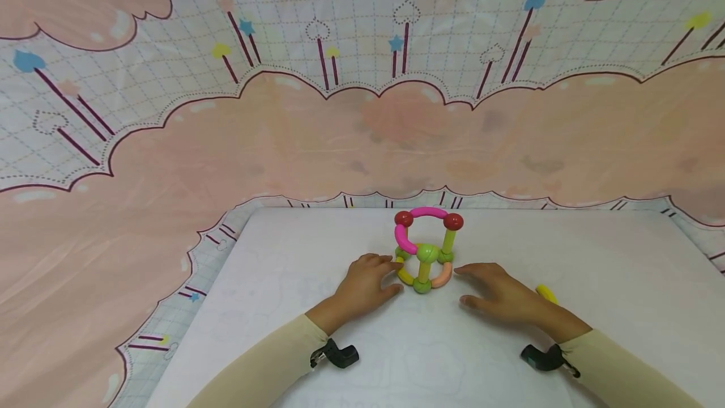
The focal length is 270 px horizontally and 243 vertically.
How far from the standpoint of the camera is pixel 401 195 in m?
0.651

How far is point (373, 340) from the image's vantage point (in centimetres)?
47.3

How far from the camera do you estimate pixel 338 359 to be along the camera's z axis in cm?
41.4

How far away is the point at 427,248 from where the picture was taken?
1.415 feet

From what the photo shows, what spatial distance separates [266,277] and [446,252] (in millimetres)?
383

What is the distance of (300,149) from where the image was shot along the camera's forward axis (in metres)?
0.548

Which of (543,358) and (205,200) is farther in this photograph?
(205,200)

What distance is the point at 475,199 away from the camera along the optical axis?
646 millimetres

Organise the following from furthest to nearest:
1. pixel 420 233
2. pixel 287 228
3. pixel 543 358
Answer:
pixel 420 233, pixel 287 228, pixel 543 358

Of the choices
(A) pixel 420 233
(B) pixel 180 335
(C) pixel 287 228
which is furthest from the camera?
(A) pixel 420 233

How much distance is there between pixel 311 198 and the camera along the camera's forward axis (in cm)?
69.1

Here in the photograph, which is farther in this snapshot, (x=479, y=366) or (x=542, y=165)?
(x=542, y=165)

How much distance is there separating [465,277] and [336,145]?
0.387 meters

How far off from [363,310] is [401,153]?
32.6cm

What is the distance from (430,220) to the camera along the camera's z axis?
0.745 m

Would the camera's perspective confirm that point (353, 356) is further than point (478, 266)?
No

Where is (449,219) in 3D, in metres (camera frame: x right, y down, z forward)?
(0.139, 0.029, 0.475)

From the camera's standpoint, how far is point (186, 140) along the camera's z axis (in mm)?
463

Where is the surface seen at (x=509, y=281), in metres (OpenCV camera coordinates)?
(0.237, 0.144, 0.460)

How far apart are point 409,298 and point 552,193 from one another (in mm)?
411

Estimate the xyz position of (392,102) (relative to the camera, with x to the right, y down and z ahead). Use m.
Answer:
(0.038, -0.183, 0.444)

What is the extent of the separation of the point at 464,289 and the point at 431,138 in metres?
0.325

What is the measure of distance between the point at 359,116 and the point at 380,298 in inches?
13.96
